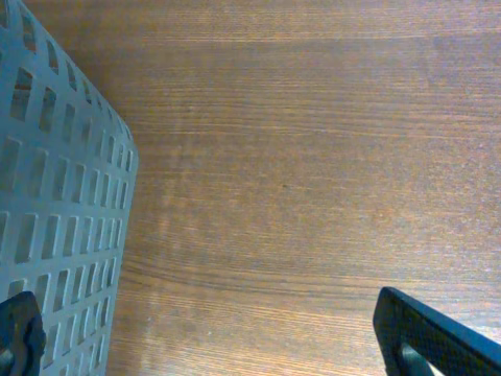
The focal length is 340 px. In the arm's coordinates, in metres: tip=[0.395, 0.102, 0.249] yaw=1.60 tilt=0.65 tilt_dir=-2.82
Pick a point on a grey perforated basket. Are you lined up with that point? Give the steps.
Grey perforated basket: at (5, 219)
Going straight down, the gripper lands at: (263, 262)
Offset right in the picture ≈ -0.113 m
Offset up in the picture ≈ 0.028 m
Picture right, in the arm's axes = (cos(yaw), sin(yaw)) = (cos(1.60), sin(1.60)) = (-0.029, 1.000)
Picture up, in the arm's axes = (-sin(yaw), cos(yaw)) = (-1.000, -0.029)
Move = offset right × picture right + offset up × picture up = -0.113 × (-0.029, 1.000) + 0.028 × (-1.000, -0.029) = (-0.025, -0.114) m
Goal = tip + move = (0.395, 0.102) + (-0.025, -0.114) = (0.370, -0.012) m
Distance to move = √((-0.025)² + (-0.114)²) = 0.117 m
Lined up (within 0.02 m)? 0.117 ≥ 0.02, so no
